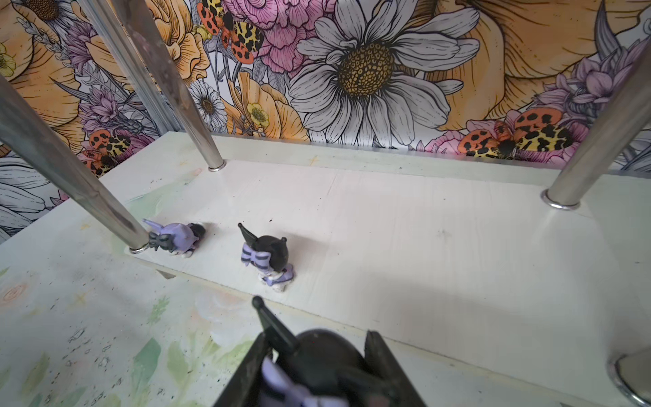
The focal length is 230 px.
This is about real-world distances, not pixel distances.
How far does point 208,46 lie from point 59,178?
43.6cm

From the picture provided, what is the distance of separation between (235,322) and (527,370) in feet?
0.893

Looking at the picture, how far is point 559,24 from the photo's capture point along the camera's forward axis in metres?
0.288

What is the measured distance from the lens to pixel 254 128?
0.617 metres

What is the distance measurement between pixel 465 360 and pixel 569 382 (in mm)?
60

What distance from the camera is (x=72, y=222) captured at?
1.536 feet

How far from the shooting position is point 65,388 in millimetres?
256

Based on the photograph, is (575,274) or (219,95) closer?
(575,274)

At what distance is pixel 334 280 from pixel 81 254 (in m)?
0.468

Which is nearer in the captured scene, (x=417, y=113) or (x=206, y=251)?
(x=206, y=251)

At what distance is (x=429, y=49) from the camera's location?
35.4 cm

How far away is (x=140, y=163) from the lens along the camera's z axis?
0.594 metres

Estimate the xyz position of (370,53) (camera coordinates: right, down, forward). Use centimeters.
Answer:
(8.8, -25.9, 39.0)

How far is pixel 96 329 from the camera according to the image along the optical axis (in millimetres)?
299

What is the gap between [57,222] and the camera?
1.561 ft

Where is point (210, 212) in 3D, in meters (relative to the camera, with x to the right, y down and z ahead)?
(-0.150, -0.004, 0.315)

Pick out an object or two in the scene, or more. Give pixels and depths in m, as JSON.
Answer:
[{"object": "figurine", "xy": [317, 355], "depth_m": 0.078}]

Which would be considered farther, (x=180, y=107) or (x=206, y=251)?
(x=180, y=107)
